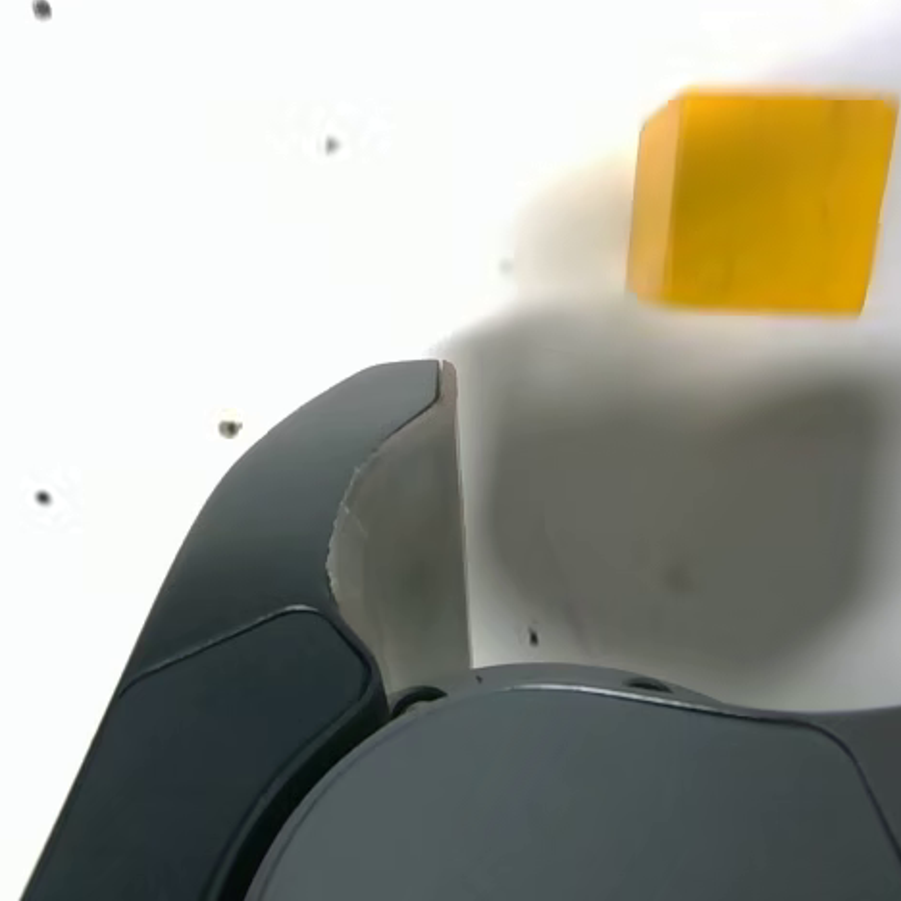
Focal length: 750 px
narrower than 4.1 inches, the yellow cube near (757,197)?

yes

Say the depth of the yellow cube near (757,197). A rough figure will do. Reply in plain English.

Relative to the camera, the yellow cube near (757,197) sits at a depth of 6 inches.

